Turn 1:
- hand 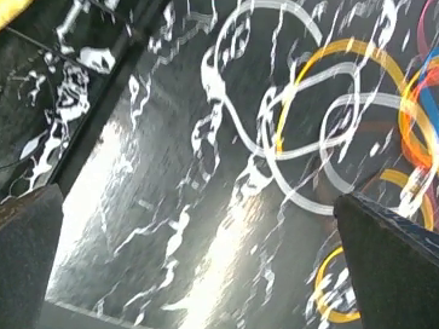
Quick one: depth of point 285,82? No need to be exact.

About 349 mm.

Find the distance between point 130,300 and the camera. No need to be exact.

About 325 mm.

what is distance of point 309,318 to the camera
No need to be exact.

About 396 mm.

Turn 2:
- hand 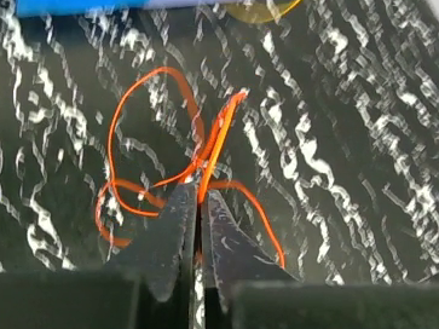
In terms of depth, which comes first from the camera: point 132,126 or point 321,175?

Point 132,126.

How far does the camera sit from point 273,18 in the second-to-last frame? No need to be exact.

About 335 mm.

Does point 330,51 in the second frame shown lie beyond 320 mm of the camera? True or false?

True.

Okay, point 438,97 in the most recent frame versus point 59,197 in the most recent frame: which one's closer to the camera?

Point 59,197 in the most recent frame.

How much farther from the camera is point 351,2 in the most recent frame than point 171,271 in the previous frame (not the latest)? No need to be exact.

413 mm.

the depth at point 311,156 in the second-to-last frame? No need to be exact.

About 370 mm.

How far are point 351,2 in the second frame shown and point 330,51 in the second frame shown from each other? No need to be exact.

About 125 mm.

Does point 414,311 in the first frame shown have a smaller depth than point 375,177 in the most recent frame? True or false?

True.

